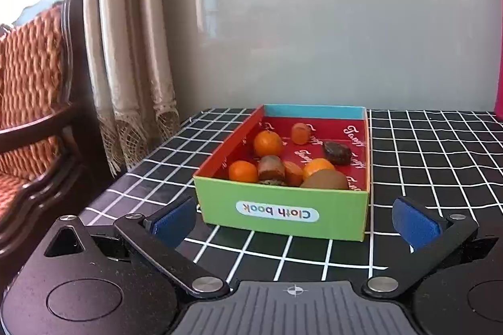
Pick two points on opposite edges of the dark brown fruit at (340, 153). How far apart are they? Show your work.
Physical size: about 3.7 cm
Edges: (323, 152), (351, 154)
Size in the image = sqrt((351 - 323)^2 + (154 - 152)^2) = 28 px
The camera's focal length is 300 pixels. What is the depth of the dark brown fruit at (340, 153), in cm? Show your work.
Depth = focal length * physical size / size in the image = 300 * 3.7 / 28 = 39.6 cm
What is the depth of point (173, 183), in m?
0.37
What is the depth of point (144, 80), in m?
0.64
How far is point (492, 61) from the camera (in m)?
0.56
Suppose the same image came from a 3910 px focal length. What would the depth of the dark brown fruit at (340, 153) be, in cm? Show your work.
Depth = focal length * physical size / size in the image = 3910 * 3.7 / 28 = 516.7 cm
